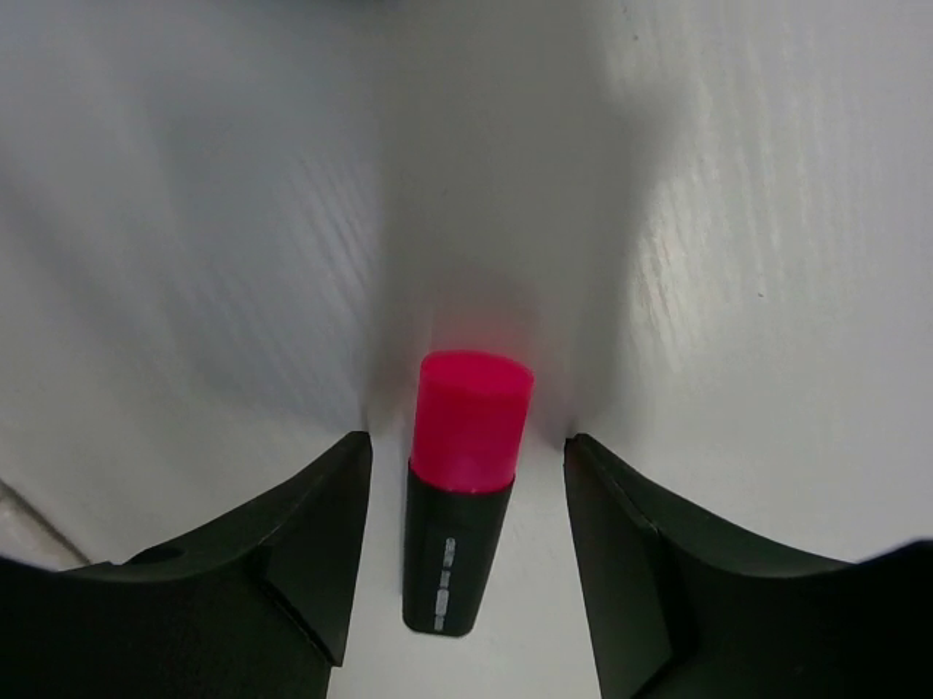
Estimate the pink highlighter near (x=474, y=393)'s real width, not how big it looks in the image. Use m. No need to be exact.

0.03 meters

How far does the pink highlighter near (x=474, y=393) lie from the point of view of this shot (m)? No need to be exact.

0.13 meters

